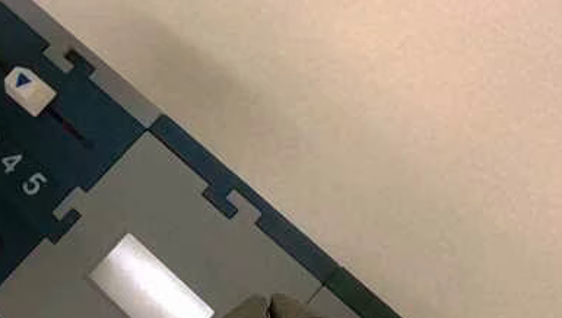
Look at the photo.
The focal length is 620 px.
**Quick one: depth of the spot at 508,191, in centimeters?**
Roughly 35.0 centimeters.

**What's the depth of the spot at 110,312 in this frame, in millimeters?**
The depth is 241 millimeters.

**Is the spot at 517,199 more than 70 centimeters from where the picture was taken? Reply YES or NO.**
NO

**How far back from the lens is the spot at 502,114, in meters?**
Estimated at 0.362 meters.

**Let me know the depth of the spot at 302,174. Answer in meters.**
Looks like 0.352 meters.

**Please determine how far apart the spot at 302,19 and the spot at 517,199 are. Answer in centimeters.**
It's about 16.0 centimeters.

